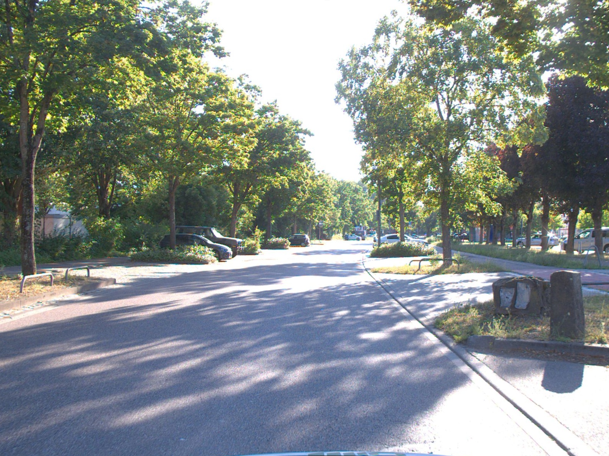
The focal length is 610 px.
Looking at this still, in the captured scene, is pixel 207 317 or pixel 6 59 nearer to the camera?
pixel 207 317

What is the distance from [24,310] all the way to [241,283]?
6.67 meters

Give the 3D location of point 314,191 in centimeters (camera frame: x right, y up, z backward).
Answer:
(124, 443, -7811)

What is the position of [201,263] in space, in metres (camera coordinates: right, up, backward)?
(-5.04, -1.66, -30.26)

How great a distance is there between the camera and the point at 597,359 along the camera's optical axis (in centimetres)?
702

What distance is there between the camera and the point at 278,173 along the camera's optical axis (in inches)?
2014

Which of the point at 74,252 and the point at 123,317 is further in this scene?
the point at 74,252

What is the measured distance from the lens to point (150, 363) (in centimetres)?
686

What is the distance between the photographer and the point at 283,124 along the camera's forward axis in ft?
143

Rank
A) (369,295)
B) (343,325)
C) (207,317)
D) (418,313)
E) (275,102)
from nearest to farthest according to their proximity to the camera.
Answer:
(343,325), (207,317), (418,313), (369,295), (275,102)

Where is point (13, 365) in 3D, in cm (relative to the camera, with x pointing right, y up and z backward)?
(-331, -150, -713)

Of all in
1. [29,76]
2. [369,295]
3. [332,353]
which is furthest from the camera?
[29,76]

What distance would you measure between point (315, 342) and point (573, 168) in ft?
95.7

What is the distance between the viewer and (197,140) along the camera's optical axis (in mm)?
30548

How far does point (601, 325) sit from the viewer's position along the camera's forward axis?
327 inches

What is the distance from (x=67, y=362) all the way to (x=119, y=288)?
1045 centimetres

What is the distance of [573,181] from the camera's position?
32.7 m

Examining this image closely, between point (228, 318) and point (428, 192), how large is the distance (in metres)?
15.0

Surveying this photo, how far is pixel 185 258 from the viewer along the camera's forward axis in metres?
32.0

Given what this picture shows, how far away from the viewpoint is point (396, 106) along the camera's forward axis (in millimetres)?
24096

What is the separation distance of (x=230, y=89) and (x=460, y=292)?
2075cm

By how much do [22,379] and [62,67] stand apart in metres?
10.5

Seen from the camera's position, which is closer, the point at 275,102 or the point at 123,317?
the point at 123,317
